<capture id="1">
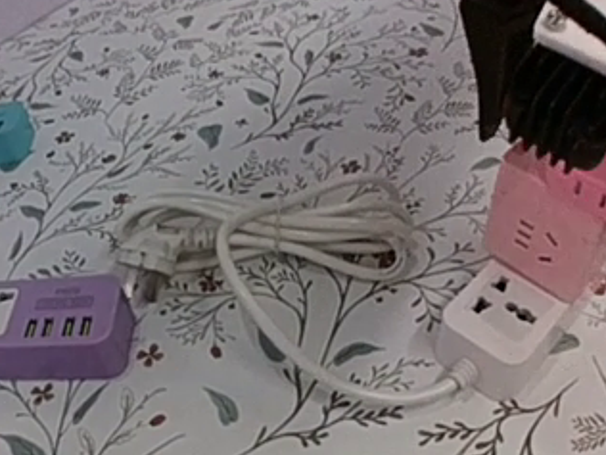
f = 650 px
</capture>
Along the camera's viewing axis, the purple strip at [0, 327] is 31.9 cm out.
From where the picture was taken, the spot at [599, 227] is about 26.9 cm away.
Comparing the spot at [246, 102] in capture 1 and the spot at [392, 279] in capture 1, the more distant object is the spot at [246, 102] in capture 1.
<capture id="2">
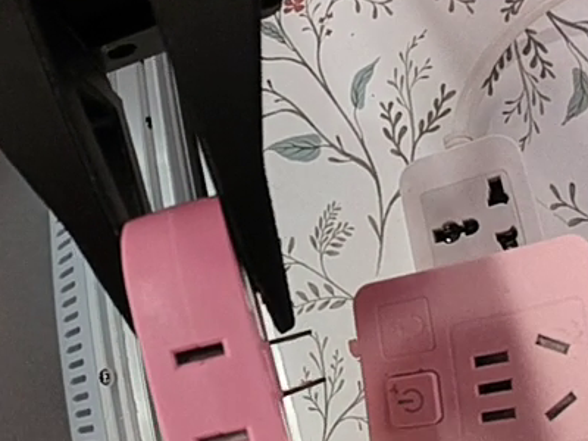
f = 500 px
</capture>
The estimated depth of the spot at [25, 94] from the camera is 7.0 cm.
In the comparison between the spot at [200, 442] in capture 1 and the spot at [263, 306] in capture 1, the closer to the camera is the spot at [200, 442] in capture 1.
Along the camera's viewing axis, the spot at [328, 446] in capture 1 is 29.4 cm out.
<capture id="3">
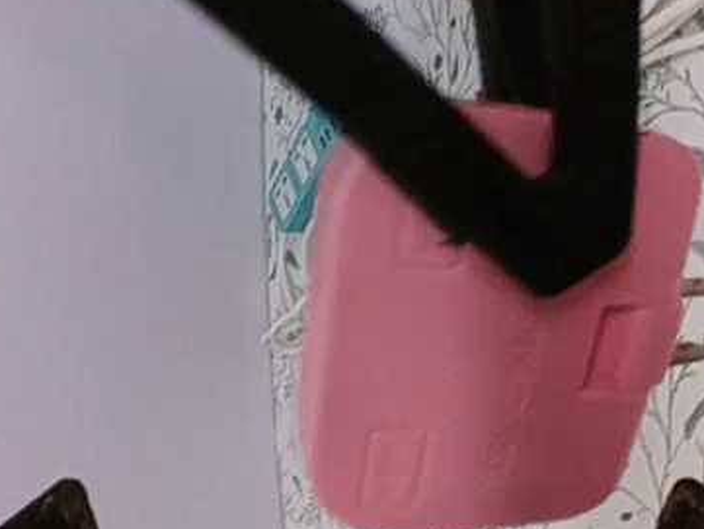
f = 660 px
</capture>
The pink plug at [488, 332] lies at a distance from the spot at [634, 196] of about 2.5 cm.
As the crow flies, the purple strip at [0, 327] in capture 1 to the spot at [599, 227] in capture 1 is 30.0 cm.
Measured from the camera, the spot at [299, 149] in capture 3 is 57.6 cm away.
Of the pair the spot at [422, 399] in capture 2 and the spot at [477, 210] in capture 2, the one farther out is the spot at [477, 210] in capture 2.
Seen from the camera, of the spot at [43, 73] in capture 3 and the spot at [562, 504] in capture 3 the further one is the spot at [43, 73] in capture 3.
